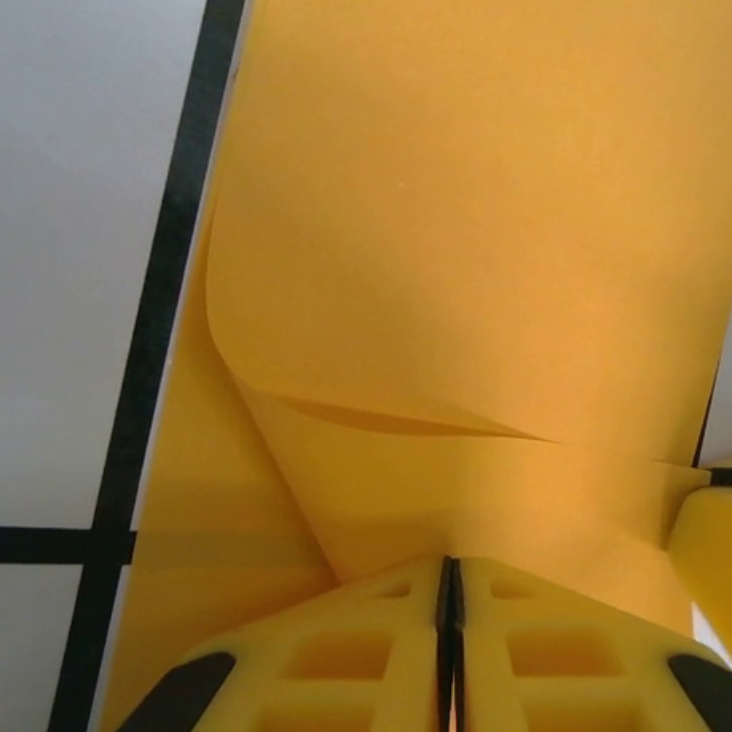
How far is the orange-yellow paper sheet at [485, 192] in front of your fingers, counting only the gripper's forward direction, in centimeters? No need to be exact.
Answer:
The approach depth from the fingertips to the orange-yellow paper sheet at [485, 192] is about 2 centimeters.
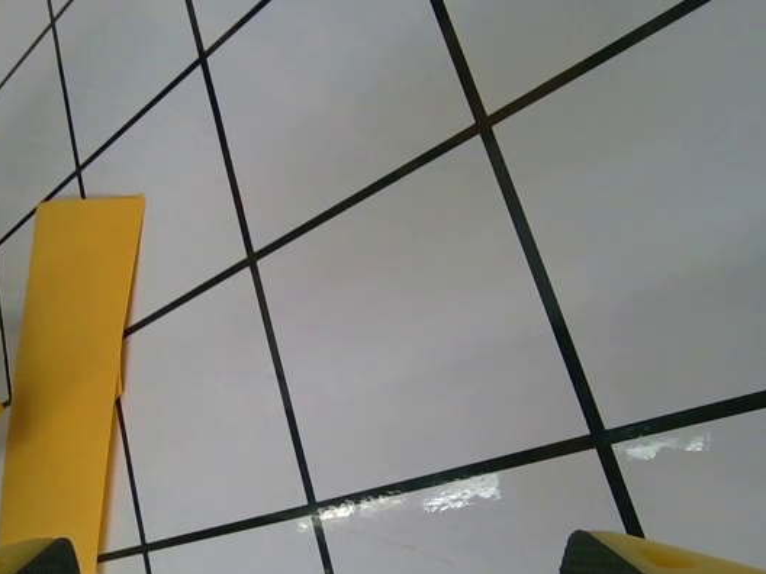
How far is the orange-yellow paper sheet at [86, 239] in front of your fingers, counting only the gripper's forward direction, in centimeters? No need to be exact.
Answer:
The approach depth from the fingertips to the orange-yellow paper sheet at [86, 239] is about 23 centimeters.
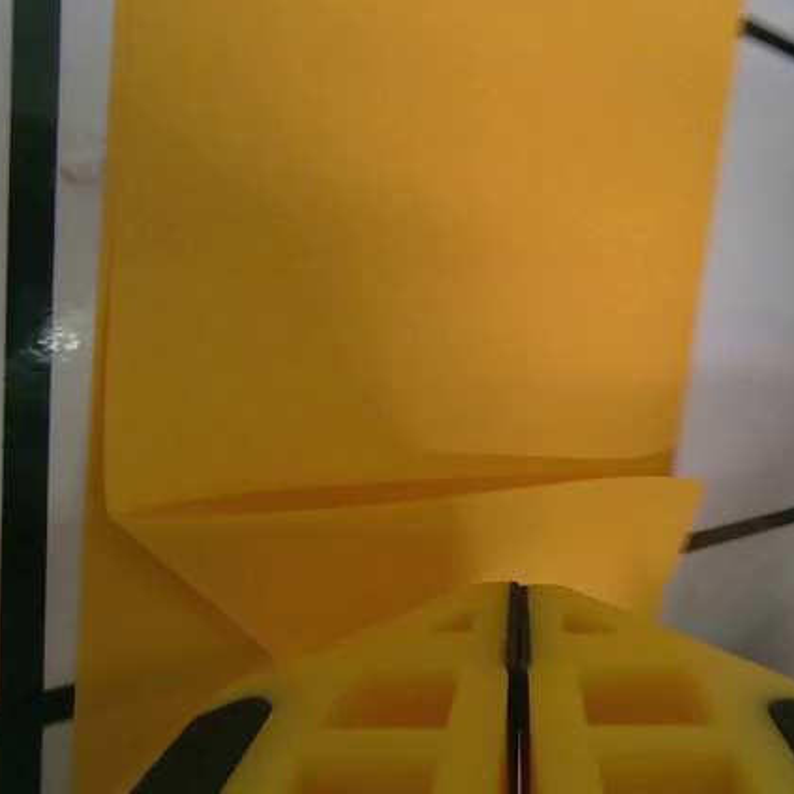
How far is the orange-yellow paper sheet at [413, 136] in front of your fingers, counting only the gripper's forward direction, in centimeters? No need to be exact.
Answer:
The approach depth from the fingertips to the orange-yellow paper sheet at [413, 136] is about 3 centimeters.
